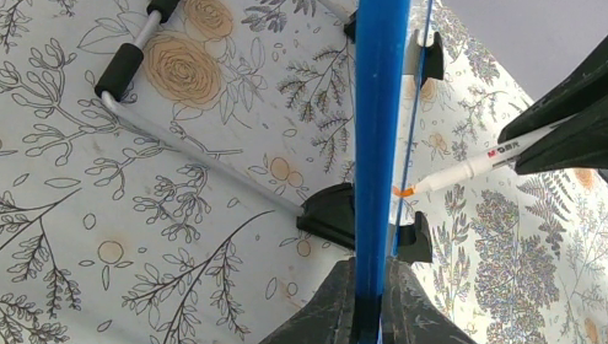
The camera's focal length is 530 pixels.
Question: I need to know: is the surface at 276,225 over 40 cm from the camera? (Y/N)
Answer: N

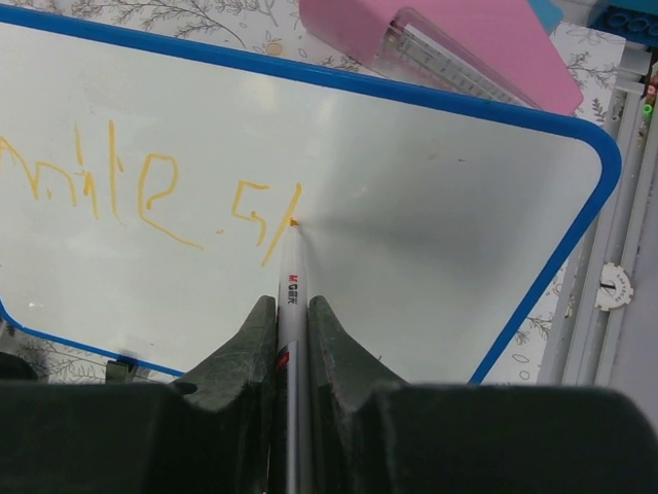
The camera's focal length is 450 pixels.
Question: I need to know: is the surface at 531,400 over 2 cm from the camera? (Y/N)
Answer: Y

